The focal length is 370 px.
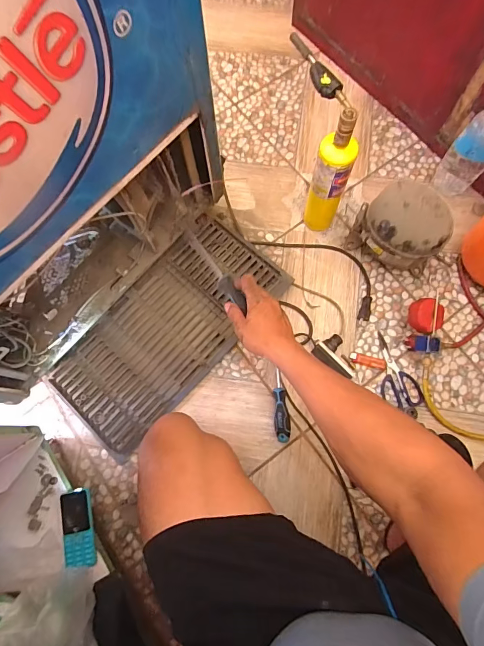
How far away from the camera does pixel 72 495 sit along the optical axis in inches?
26.08

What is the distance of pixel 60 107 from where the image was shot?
40.9 centimetres

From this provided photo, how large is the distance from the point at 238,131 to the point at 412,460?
37.02 inches

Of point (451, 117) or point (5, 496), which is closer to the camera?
point (5, 496)

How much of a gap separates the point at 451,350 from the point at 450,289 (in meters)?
0.146

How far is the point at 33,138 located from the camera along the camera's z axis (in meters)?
0.407

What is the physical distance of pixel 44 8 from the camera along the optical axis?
13.32 inches

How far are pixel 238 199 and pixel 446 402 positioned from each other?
68.2cm

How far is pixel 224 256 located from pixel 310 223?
0.220m

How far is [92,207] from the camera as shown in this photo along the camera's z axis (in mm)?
547

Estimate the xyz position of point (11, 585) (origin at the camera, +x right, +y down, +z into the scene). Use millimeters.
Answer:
(-378, 432, 608)

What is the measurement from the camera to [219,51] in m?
1.091

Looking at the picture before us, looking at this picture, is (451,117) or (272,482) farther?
(451,117)

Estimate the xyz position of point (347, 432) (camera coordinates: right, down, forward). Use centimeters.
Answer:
(11.6, 12.1, 41.0)

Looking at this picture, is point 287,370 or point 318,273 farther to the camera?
point 318,273

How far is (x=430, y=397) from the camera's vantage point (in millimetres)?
800

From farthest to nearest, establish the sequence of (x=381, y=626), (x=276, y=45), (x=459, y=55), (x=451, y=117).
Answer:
(x=276, y=45), (x=451, y=117), (x=459, y=55), (x=381, y=626)

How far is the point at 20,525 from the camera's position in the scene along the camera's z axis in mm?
657

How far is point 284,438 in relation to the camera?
0.776 m

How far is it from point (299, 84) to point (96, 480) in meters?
1.133

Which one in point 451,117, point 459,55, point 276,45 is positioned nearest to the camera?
point 459,55

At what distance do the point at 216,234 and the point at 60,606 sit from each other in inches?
29.43

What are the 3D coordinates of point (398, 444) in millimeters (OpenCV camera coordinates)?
(154, 120, 367)
